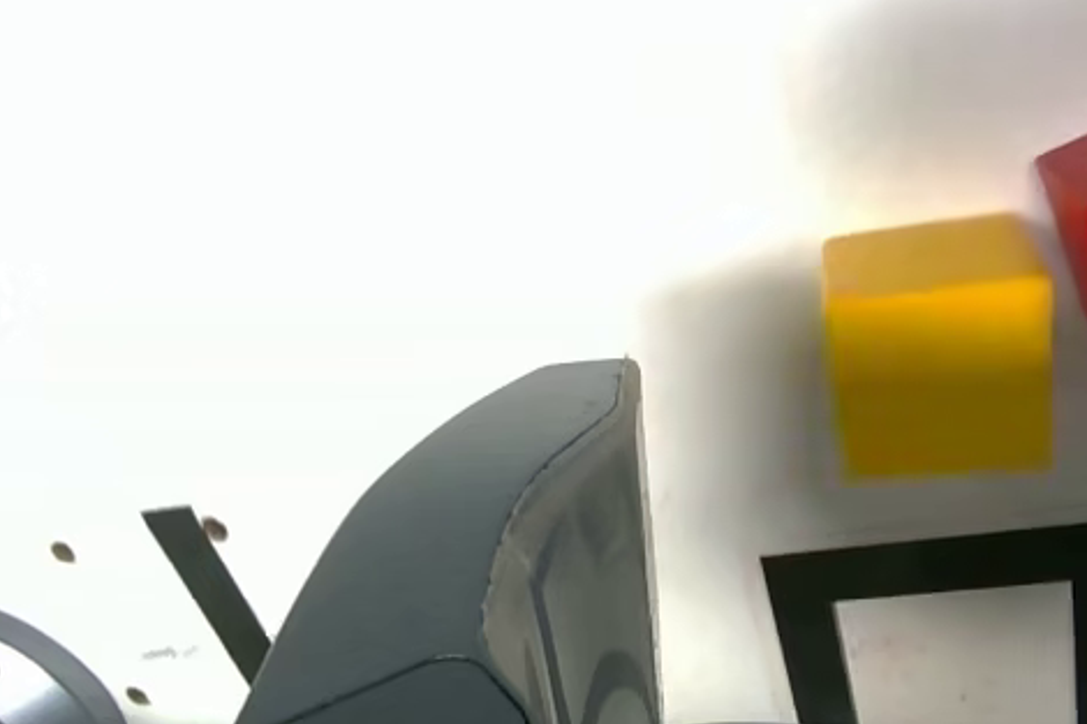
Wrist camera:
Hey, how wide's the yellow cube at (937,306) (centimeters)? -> 4.0 cm
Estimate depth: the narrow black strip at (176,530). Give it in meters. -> 0.288 m
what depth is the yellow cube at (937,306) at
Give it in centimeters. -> 16.8 cm
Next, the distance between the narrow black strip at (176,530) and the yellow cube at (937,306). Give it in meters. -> 0.241 m
